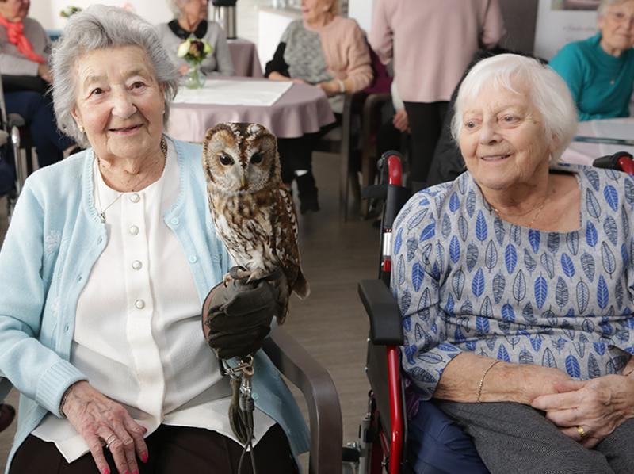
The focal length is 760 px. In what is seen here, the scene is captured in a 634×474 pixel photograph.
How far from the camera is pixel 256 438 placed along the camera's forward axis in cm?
137

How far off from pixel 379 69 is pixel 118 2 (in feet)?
12.8

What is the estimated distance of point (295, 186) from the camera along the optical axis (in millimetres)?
4926

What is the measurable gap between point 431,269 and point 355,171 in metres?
3.05

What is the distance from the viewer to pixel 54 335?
141 cm

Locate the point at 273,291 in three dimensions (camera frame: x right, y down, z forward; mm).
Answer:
(-68, 84, 1167)

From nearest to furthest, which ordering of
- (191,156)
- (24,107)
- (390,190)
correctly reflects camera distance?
(191,156) < (390,190) < (24,107)

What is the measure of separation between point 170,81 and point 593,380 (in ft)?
3.35

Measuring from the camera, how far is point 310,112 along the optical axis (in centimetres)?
374

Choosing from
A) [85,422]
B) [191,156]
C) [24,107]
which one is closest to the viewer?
[85,422]

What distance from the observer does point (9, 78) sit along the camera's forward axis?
13.7 feet

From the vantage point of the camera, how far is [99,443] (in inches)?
49.8

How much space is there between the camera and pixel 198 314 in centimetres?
143

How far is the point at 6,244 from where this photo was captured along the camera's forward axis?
1430mm

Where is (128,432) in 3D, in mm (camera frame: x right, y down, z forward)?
(-323, 335, 1296)

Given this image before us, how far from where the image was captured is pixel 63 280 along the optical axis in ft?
4.62

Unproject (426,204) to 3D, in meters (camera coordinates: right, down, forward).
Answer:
(0.24, -0.07, 1.63)

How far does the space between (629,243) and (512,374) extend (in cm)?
40

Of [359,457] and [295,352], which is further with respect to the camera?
[359,457]

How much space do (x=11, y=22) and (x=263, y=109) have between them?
1823 mm

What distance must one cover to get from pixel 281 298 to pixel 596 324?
759 mm

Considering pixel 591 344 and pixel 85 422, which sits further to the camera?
pixel 591 344

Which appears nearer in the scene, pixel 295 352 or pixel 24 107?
pixel 295 352
